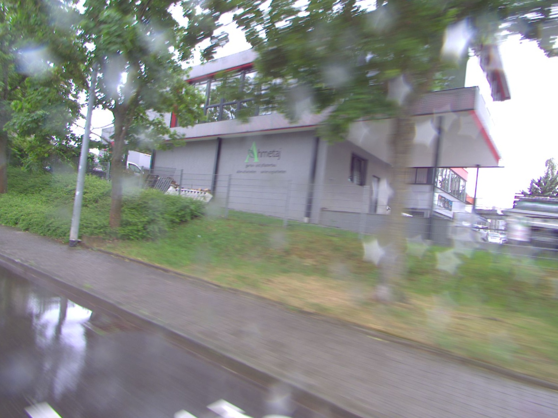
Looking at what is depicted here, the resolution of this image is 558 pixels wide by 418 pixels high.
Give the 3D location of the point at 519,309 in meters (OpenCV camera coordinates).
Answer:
(4.33, 1.75, 5.98)

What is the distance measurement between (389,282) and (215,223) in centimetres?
724

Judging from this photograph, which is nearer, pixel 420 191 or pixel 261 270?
pixel 261 270

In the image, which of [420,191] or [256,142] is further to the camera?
[420,191]

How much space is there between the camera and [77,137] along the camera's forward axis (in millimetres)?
11071

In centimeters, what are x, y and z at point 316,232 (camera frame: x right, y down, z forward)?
(111, 67, 997)

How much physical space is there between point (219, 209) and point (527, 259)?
418 inches

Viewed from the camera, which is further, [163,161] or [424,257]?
[163,161]

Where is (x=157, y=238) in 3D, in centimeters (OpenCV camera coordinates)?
(-381, 89, 1094)

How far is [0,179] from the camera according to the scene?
1553 cm

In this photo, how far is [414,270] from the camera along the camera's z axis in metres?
7.47

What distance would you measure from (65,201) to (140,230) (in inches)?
208

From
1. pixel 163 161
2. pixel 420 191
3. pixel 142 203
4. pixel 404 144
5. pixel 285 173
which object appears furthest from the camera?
pixel 420 191

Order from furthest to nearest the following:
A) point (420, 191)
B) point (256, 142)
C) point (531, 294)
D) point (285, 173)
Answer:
1. point (420, 191)
2. point (256, 142)
3. point (285, 173)
4. point (531, 294)

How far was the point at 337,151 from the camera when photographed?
1365 centimetres

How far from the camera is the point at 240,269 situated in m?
7.94

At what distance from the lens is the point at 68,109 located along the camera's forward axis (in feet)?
33.5

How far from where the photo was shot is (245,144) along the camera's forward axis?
1589 cm

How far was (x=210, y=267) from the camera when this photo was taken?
804cm

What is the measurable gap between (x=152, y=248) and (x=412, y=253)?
687 cm

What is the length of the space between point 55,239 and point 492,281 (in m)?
11.5

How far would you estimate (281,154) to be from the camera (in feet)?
47.6

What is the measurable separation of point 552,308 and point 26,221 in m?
14.6
